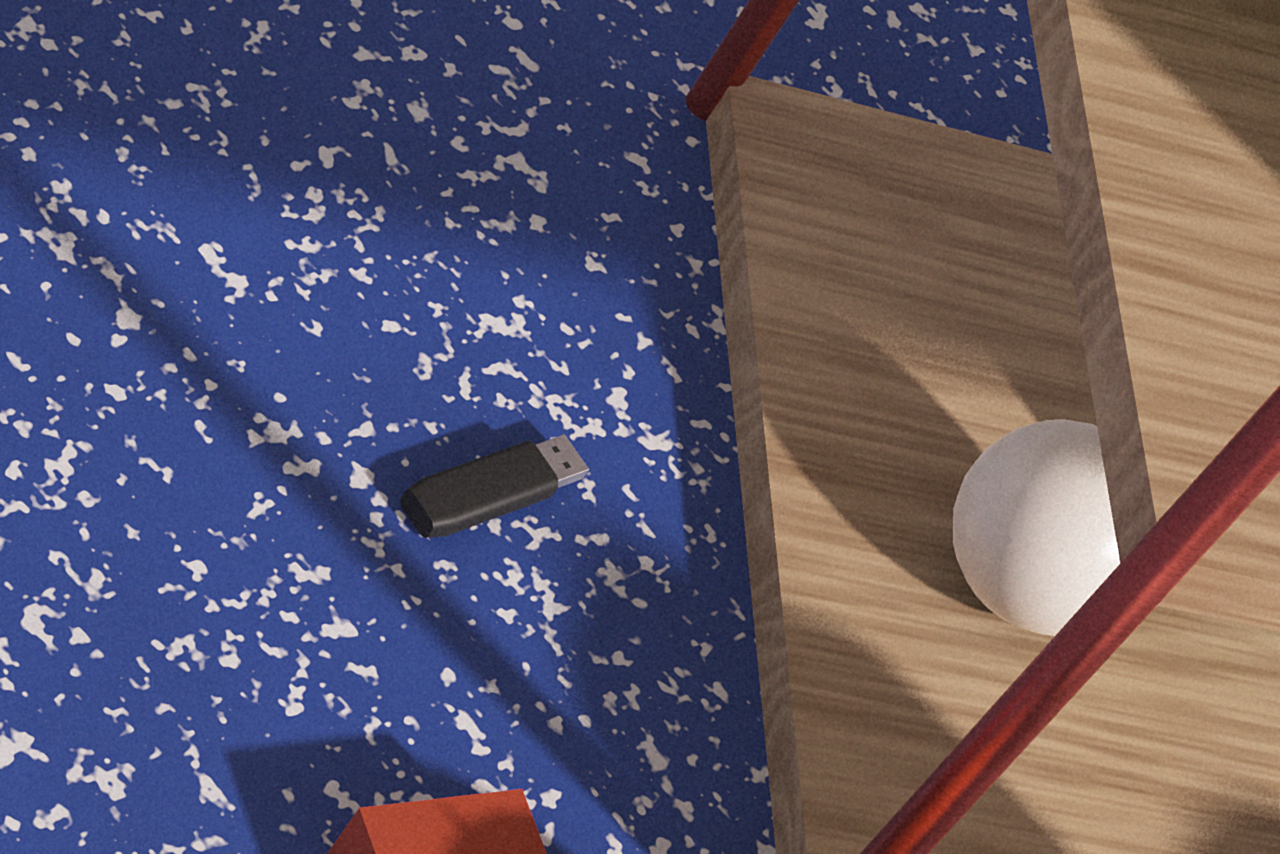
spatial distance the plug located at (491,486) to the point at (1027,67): 28.6cm
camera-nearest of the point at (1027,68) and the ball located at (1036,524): the ball located at (1036,524)
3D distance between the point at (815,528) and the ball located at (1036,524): 6.3cm
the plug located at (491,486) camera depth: 102.1cm
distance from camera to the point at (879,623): 103.9cm
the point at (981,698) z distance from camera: 103.9cm
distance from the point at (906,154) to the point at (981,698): 18.8cm
